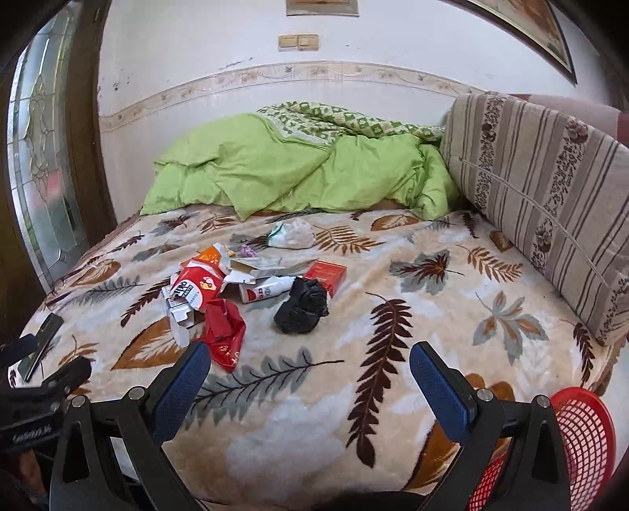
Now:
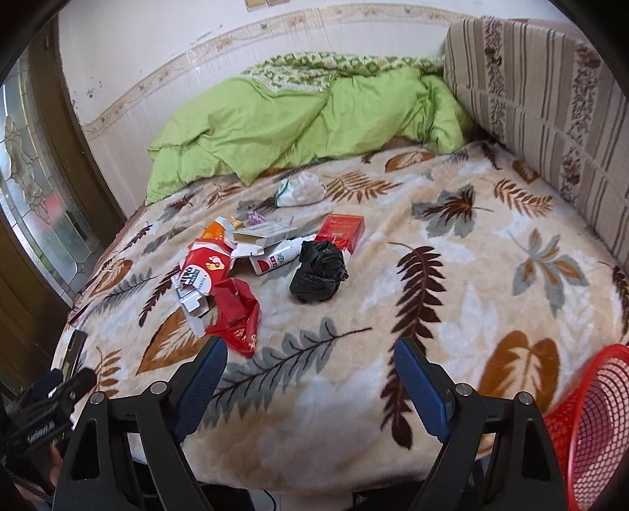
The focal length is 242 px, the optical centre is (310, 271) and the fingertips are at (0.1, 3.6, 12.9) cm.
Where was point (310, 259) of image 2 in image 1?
[298, 293]
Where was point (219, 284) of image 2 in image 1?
[211, 302]
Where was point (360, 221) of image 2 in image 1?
[343, 270]
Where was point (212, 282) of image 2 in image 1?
[204, 299]
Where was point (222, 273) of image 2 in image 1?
[213, 294]
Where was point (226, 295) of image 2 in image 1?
[216, 313]
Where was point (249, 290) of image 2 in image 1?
[237, 313]
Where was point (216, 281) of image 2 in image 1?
[207, 299]
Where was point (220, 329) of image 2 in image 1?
[206, 343]
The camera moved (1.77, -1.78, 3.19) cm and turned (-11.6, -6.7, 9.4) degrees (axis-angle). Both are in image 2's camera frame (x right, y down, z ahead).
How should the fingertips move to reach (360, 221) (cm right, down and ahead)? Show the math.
Match in image 1: (343, 270)
Lens distortion: small
Corrected for the turn = (343, 270) rotated by (11.6, 6.7, -9.4) degrees = (369, 212)
Disparity in x = 369 - 360 = 9 px, too small to triangulate
Depth by eye: about 33.1 cm
Right of the camera: about 7.1 cm
Down from the camera: about -7.1 cm
From the fingertips = (right, down, depth) - fingertips = (7.1, -7.1, 33.1) - (0.1, 3.6, 12.9) = (7.0, -10.7, 20.2) cm
Between the fingers? no
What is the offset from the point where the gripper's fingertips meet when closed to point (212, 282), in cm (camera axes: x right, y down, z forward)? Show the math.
Match in image 1: (204, 299)
Lens distortion: too large to triangulate
Depth by eye: about 27.9 cm
Right of the camera: about -11.9 cm
Down from the camera: about 1.3 cm
From the fingertips = (right, down, depth) - fingertips = (-11.9, 1.3, 27.9) - (0.1, 3.6, 12.9) = (-12.0, -2.3, 15.0) cm
Between the fingers? no
